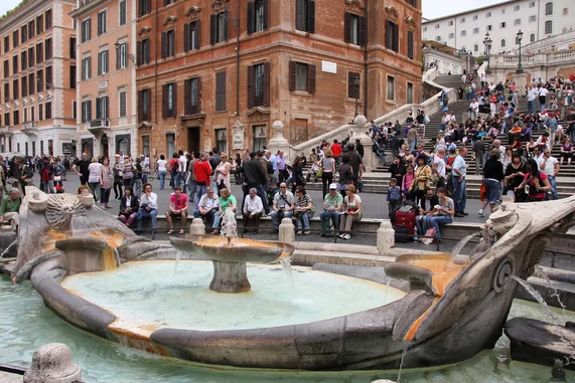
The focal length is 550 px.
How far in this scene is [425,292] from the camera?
4.78 m

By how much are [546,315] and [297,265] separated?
3.84 m

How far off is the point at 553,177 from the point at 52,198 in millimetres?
11612

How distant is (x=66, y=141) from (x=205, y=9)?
24.2 metres

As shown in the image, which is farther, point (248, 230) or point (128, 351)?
point (248, 230)

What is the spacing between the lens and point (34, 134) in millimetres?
53436

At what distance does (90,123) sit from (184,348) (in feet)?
135

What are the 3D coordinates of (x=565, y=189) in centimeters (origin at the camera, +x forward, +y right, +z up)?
(1534, 785, 6)

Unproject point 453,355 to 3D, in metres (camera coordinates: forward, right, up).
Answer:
(4.87, 1.49, -1.47)

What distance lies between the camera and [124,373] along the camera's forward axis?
4.87 meters

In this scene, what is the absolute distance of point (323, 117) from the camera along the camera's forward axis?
29.9 m

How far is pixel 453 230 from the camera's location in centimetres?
1028

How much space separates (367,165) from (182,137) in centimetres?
1503

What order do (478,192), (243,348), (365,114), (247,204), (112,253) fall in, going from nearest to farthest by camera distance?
(243,348), (112,253), (247,204), (478,192), (365,114)

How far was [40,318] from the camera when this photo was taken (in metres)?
6.45

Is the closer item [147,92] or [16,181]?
[16,181]

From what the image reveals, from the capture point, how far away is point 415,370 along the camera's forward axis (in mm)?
4810

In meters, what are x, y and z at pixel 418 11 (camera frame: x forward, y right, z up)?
(36.22, 8.69, 11.97)

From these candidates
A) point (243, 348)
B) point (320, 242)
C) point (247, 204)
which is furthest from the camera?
point (247, 204)

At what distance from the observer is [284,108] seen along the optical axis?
28.1 meters

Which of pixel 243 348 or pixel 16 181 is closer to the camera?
pixel 243 348

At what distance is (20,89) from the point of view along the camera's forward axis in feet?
188

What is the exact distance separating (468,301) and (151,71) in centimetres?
3486
